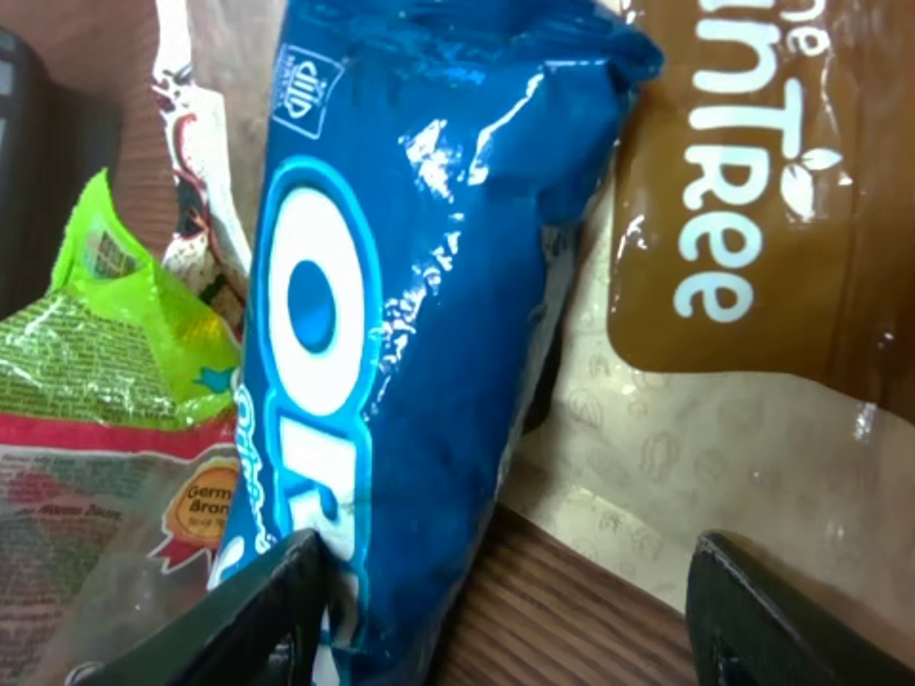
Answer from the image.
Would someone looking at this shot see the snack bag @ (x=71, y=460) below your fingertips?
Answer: No.
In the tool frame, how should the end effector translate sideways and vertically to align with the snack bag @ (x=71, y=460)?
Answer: It's 11.3 centimeters left and 2.4 centimeters down in the gripper's frame.
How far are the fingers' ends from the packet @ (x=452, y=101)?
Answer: My estimate: 6.7 centimeters.
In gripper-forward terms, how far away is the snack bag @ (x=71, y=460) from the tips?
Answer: 6.0 centimeters from the fingertips.
